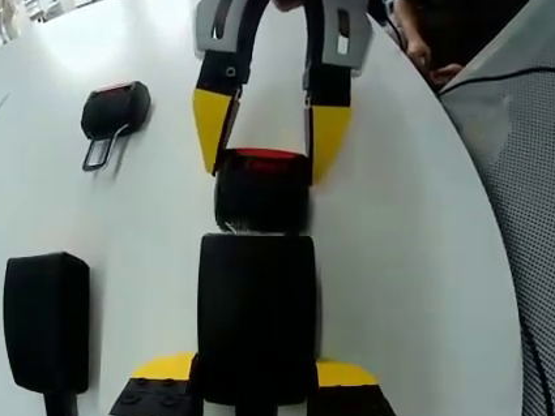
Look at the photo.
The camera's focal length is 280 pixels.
(1) Please report the distance between the lens and point (368, 200). (in centimetres) No need to be exact. Tell me briefly.
Solution: Roughly 16 cm from the viewpoint.
(2) Less than 4.7 cm between the lens and point (216, 325)? Yes or no?
Solution: no
(3) Report the depth value at point (154, 389). (in centimetres) No need to be exact. Tell me briefly.
Solution: 7 cm from the camera.
